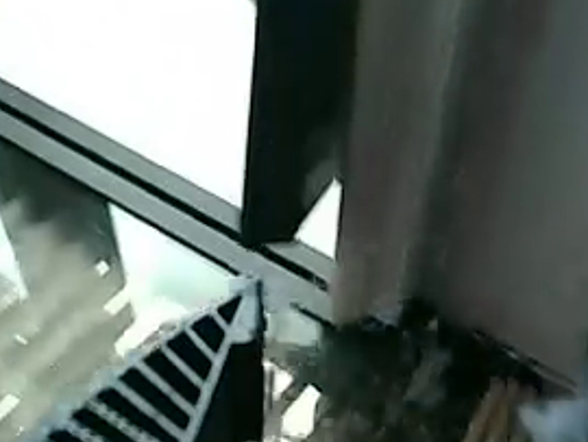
**Compare the point at <162, 120> with the point at <262, 155>: which one is closer to the camera?**
point at <262, 155>

**Which is the closer of the two, the point at <16, 240> or the point at <142, 432>?**
point at <142, 432>

**distance from camera to the point at <386, 57>, in mm? Leave out the unit.**
283

**What's the depth to the point at <380, 218>, in mm? Leave out the unit.**
345

**What is the depth value of the point at <586, 281>, in mm? Leave out the unit.**
372

